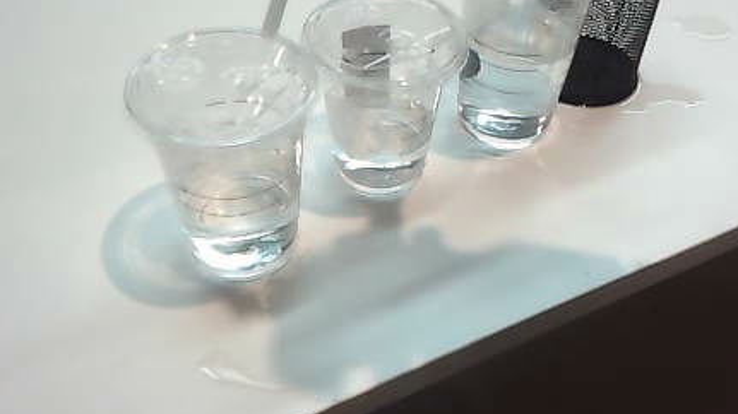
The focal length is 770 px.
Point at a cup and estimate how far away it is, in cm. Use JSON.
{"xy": [218, 96], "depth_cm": 38.4}
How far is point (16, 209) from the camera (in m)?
0.488
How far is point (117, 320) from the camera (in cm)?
43.1
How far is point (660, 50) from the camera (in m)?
0.616
